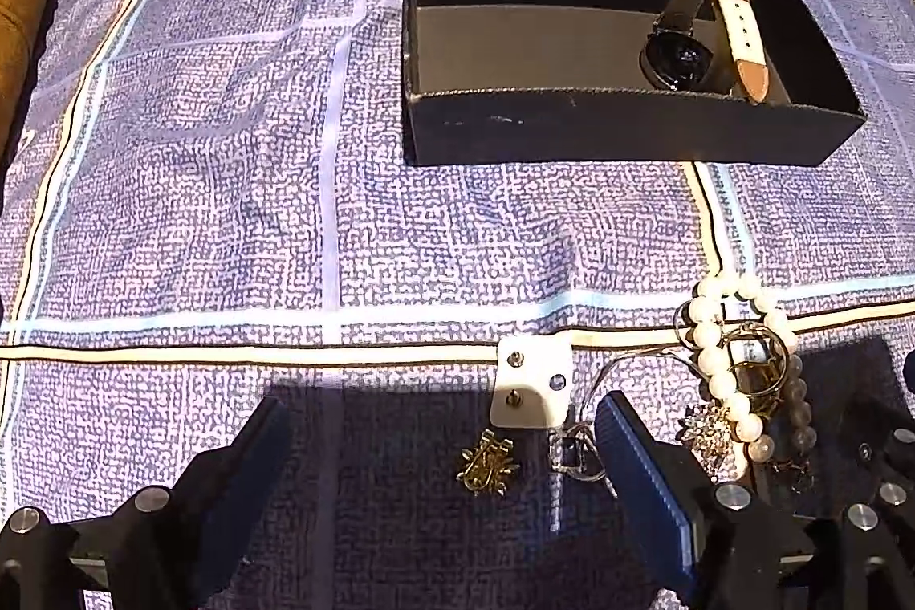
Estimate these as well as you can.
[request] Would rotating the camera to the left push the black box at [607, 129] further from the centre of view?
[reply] yes
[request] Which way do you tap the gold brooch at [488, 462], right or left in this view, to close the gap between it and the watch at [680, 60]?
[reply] right
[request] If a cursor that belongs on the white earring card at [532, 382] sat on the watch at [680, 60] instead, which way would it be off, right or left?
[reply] right
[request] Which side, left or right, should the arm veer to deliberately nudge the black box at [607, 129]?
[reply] right
